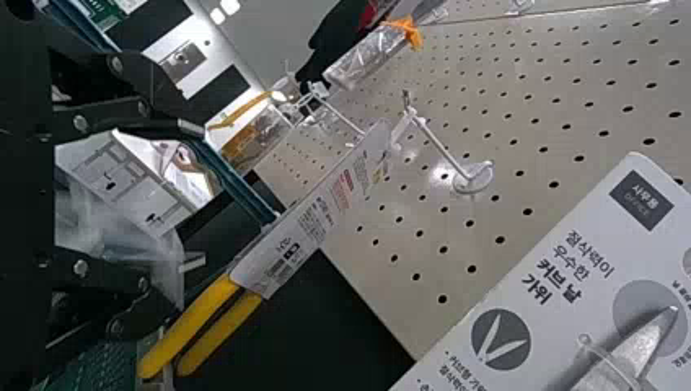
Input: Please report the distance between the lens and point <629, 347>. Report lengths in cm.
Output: Looks like 9.8 cm.
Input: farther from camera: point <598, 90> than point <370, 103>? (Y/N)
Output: N
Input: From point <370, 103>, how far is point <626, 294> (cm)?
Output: Best guess: 44.7 cm.
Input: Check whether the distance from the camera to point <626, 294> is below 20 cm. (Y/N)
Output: Y
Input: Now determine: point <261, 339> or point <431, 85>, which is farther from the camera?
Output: Probably point <431, 85>.
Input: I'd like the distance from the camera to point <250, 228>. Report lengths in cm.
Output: 46.9 cm or so.
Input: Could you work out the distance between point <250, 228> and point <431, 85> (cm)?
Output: Somewhere around 30.4 cm.
